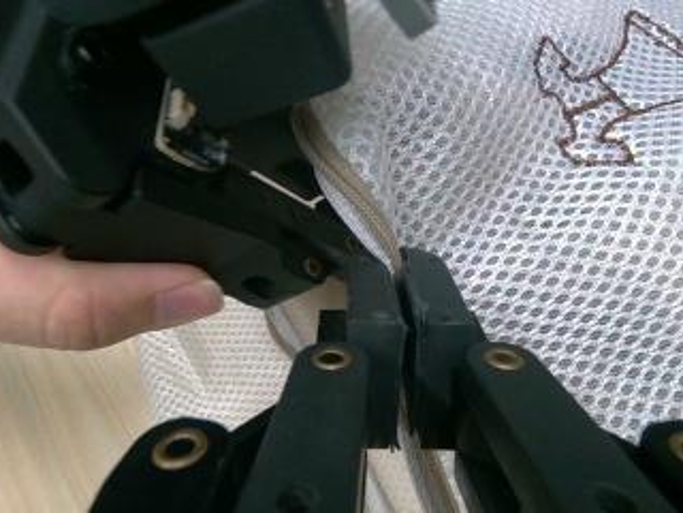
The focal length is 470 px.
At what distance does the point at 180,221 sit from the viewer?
77 millimetres

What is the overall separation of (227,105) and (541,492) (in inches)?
2.76

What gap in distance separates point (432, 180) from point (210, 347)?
13.1cm

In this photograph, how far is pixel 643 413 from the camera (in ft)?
0.43

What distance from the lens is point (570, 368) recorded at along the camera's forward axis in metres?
0.14

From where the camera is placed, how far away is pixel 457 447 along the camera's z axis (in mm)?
95

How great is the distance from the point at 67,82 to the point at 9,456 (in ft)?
0.80

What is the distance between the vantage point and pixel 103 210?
6.9 cm

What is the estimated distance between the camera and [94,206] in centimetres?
6.7

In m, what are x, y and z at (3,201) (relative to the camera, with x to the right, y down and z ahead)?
(-0.050, -0.008, 0.070)

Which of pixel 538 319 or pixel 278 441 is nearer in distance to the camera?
pixel 278 441

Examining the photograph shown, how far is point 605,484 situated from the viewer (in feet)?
0.20

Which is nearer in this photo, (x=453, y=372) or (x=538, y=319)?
(x=453, y=372)

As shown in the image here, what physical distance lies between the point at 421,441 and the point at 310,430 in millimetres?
38

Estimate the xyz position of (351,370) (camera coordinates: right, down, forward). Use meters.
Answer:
(0.002, 0.021, 0.085)

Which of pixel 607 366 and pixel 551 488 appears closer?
pixel 551 488

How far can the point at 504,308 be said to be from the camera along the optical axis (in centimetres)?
14.4

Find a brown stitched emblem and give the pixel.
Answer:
(637, 90)
